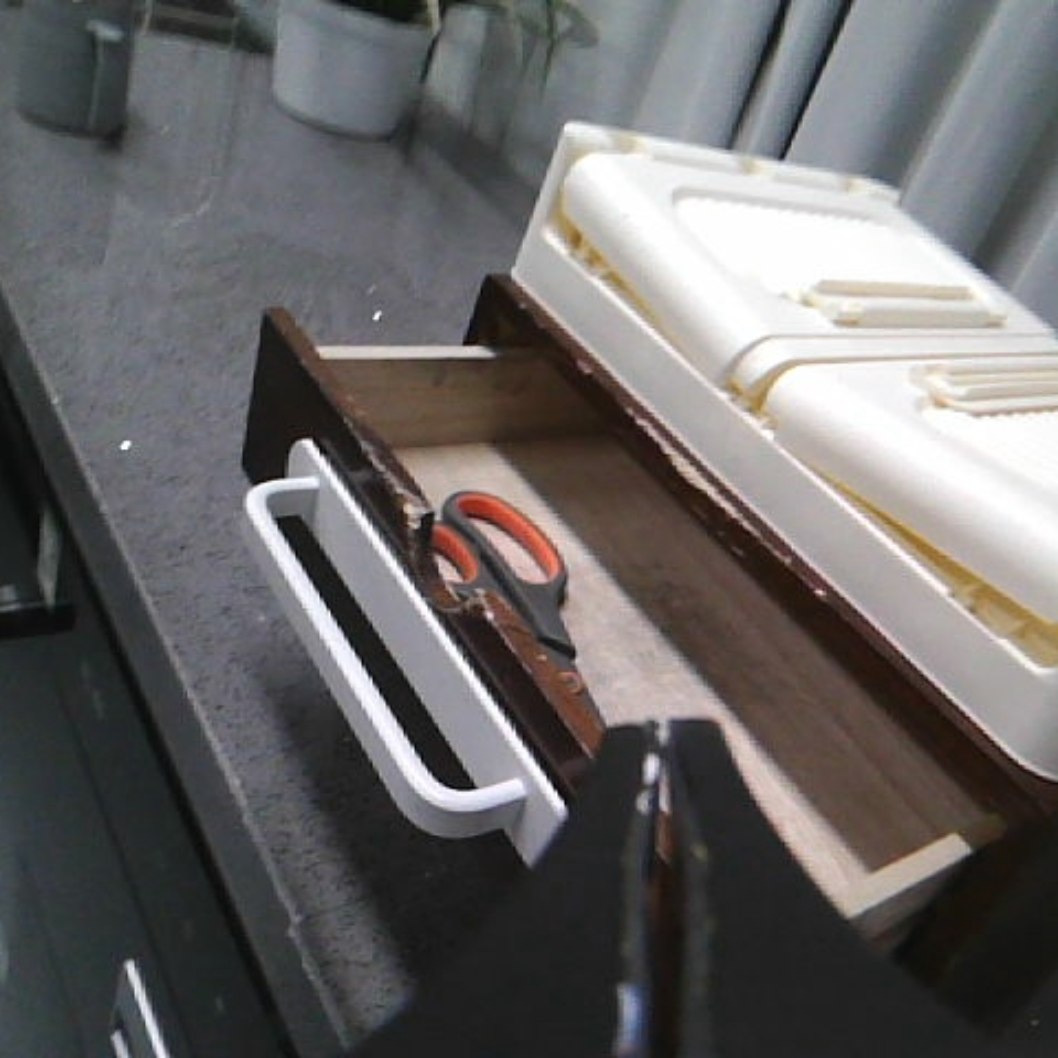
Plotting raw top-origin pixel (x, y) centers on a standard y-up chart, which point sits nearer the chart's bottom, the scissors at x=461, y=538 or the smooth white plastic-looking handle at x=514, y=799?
The scissors.

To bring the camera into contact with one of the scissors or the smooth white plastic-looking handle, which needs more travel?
The scissors.

